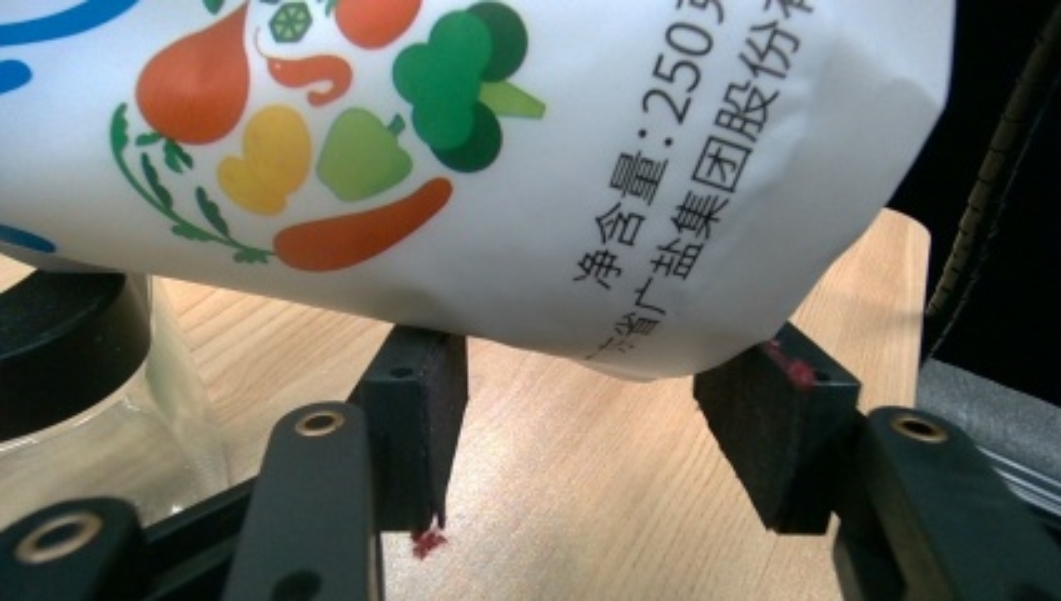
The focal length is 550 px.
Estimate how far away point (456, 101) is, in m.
0.05
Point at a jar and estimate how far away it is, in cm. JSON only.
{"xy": [118, 379], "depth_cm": 9.3}
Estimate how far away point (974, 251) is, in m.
0.23
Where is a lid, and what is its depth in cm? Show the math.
Location: (76, 316)
Edge pixels: (75, 274), (75, 411)
Span in the image = 411 - 274 = 137 px
True span ≈ 2.3 cm
Depth = focal length × true span / span in the image = 550 × 2.3 / 137 = 9.2 cm
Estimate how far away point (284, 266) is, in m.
0.06
